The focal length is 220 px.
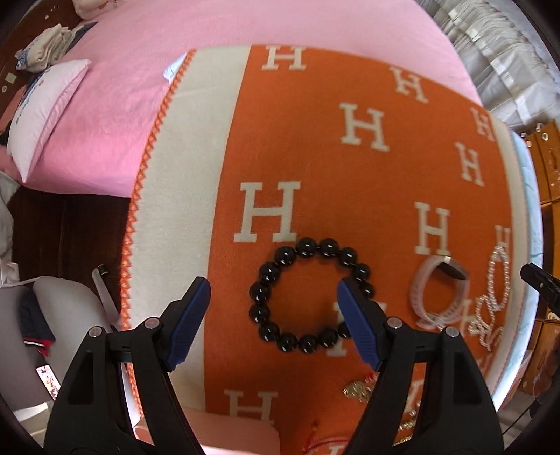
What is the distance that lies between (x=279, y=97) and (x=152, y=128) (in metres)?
0.12

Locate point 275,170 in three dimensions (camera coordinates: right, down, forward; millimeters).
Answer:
(1, -36, 155)

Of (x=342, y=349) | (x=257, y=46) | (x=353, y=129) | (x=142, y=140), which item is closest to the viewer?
(x=342, y=349)

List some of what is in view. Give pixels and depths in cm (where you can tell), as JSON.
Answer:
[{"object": "pink wristband", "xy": [425, 298], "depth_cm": 13.7}, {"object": "orange H-patterned blanket", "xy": [315, 158], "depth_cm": 15.6}, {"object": "pink sheet", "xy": [210, 42], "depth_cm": 35.0}, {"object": "white pearl necklace", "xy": [499, 280]}, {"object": "pillow", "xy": [42, 116]}, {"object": "black bead bracelet", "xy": [259, 312]}]

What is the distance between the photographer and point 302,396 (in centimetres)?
12.5

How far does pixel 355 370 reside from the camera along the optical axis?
0.13m

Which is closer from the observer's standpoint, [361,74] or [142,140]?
[361,74]

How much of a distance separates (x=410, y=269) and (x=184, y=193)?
18.3cm

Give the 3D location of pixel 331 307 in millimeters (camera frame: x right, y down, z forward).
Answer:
(40, 60, 138)

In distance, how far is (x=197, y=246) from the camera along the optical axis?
0.15 metres

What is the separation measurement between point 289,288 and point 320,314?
0.03m

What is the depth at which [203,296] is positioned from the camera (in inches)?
4.01

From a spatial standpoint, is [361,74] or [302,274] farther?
[361,74]

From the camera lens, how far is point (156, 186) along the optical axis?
0.503 ft

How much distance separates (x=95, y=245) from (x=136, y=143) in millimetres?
836

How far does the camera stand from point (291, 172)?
0.506ft

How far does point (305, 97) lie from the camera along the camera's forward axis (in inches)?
6.55

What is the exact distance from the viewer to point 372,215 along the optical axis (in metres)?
0.15
